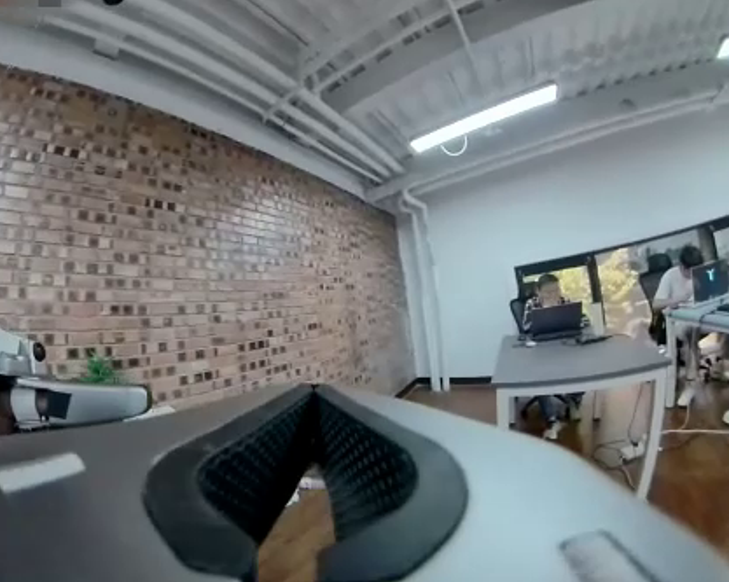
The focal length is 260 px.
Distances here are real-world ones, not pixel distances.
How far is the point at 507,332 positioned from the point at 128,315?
3.455 m

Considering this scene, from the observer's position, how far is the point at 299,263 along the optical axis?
6.362 ft

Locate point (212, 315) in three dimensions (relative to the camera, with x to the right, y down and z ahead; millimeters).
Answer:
(-814, 150, 1279)

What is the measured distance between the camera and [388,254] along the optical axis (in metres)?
3.381

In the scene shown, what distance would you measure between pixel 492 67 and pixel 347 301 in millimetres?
2496

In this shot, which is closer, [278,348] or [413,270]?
[278,348]

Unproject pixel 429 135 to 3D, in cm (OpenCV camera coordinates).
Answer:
(54.6, -119.8, 187.1)

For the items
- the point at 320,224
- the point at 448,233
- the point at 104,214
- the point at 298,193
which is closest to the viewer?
the point at 104,214

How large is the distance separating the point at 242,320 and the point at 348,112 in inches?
69.86

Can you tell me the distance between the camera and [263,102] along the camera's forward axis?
4.737ft

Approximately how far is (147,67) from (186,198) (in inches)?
36.61

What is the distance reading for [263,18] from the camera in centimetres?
104.9

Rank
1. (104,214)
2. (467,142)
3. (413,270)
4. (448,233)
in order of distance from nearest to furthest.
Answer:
(104,214) → (467,142) → (448,233) → (413,270)

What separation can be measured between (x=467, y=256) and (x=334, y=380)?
216.6 cm

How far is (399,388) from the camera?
10.337 feet

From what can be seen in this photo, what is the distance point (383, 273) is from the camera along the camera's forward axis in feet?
10.364

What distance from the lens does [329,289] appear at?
7.255 feet

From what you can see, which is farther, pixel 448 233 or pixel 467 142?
pixel 448 233

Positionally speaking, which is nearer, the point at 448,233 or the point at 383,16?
the point at 383,16

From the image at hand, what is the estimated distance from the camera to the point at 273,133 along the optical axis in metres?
1.809

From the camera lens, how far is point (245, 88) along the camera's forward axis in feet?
3.878

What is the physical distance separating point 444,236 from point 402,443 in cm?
346.9

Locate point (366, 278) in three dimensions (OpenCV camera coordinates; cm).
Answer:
(2.1, -12.8, 278.8)
